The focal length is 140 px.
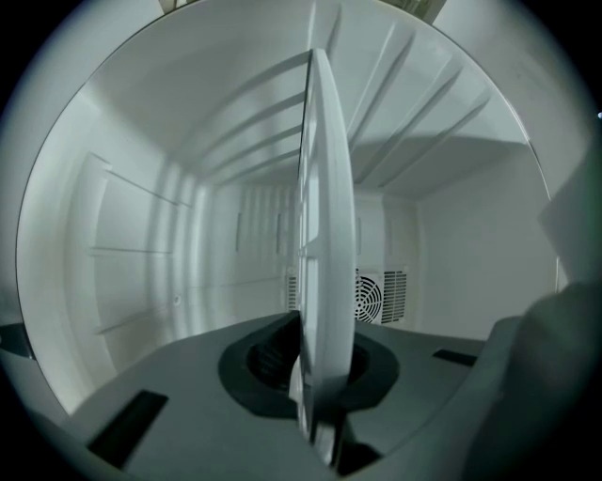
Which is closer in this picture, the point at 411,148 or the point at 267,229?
the point at 411,148

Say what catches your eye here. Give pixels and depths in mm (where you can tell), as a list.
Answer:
- shelf [324,235]
- fan grille [372,296]: 197 mm

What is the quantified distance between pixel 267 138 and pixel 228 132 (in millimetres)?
44

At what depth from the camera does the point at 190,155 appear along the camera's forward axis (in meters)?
0.14

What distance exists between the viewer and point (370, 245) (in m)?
0.21

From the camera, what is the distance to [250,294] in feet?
0.66

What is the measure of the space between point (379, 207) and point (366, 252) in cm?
8.0

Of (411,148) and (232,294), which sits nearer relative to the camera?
(411,148)

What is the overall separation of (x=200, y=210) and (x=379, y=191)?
29.5cm

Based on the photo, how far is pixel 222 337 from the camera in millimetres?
64

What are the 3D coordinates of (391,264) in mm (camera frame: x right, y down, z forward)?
(145, 40, 206)

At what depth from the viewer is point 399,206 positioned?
219 millimetres

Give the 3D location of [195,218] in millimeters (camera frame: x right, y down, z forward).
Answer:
(-172, -35, 197)

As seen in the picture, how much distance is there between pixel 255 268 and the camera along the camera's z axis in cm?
20.5

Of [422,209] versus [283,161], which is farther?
[422,209]

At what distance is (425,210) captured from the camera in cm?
20.6

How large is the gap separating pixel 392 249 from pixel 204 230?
0.31m

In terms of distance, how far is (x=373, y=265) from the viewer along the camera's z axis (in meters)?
0.20
